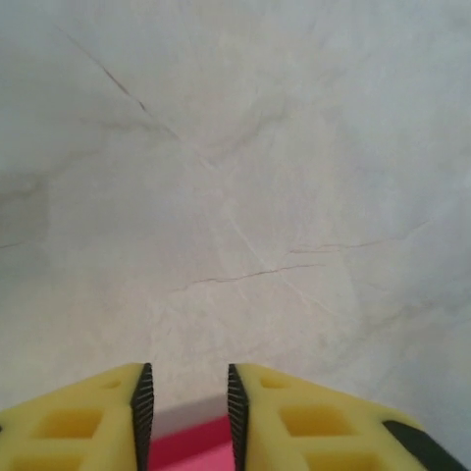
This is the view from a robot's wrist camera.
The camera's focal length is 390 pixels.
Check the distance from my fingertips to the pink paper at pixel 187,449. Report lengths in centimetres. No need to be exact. 6cm.
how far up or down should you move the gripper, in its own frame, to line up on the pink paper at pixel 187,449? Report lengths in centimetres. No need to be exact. Down: 5cm.
